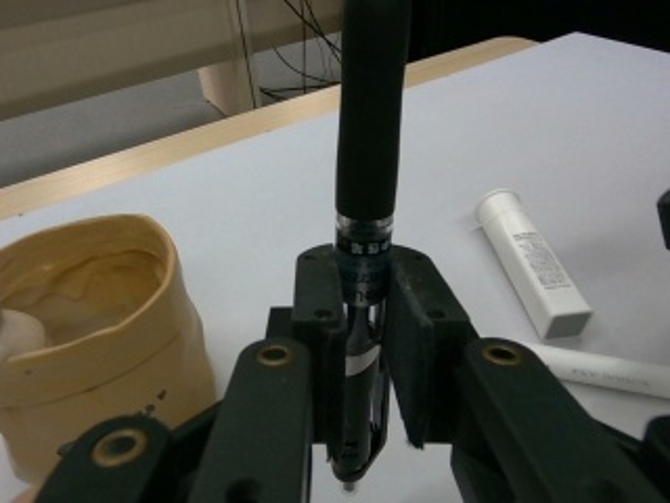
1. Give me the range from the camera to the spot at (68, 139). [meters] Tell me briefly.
The camera sees the spot at (68, 139) at a depth of 1.955 m.
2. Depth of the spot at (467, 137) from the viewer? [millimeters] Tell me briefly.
The camera sees the spot at (467, 137) at a depth of 369 mm.
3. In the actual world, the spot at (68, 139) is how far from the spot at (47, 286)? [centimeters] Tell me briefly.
The spot at (47, 286) lies at a distance from the spot at (68, 139) of about 213.1 cm.
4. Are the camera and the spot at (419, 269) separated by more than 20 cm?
No
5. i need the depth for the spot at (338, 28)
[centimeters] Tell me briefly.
Along the camera's viewing axis, the spot at (338, 28) is 176.6 cm out.
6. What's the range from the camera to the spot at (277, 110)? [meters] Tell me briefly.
The spot at (277, 110) has a depth from the camera of 0.478 m.
